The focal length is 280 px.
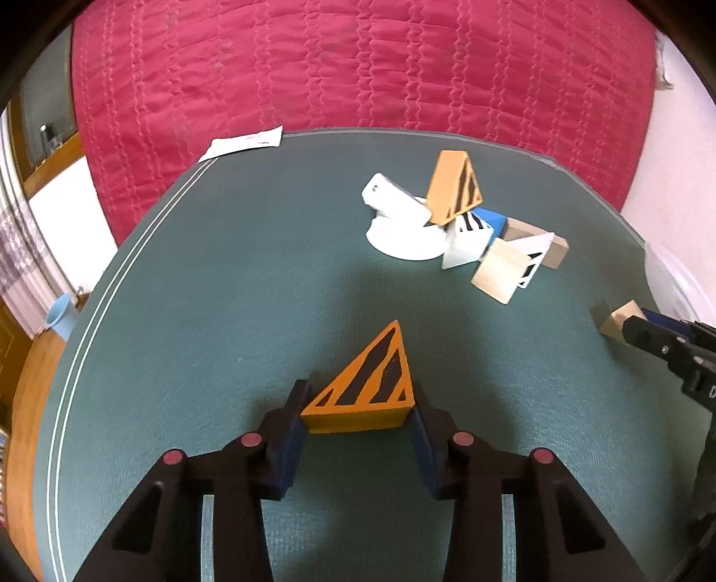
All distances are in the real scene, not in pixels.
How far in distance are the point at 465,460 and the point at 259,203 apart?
0.893ft

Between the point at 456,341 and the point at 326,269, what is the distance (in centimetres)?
9.6

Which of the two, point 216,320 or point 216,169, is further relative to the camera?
point 216,169

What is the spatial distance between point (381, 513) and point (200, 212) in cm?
30.4

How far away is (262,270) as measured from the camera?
0.18 metres

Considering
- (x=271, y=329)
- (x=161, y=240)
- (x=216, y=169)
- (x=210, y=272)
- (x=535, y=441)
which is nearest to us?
(x=535, y=441)

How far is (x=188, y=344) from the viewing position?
145 millimetres

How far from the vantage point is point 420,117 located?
1.529 feet

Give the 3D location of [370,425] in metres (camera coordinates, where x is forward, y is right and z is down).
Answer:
(0.101, 0.004, 0.042)

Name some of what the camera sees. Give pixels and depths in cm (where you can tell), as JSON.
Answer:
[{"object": "green table mat", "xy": [224, 314], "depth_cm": 15.9}, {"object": "red quilted cover", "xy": [358, 67]}]

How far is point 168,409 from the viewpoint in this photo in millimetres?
117

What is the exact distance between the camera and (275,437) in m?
0.08

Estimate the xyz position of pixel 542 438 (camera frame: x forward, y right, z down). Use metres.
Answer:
(0.111, 0.094, 0.063)

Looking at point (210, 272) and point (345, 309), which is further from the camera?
point (210, 272)

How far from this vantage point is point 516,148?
0.47 meters

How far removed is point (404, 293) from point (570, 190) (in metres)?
0.44

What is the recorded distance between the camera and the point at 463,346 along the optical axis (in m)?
0.15

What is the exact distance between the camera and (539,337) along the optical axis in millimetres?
151
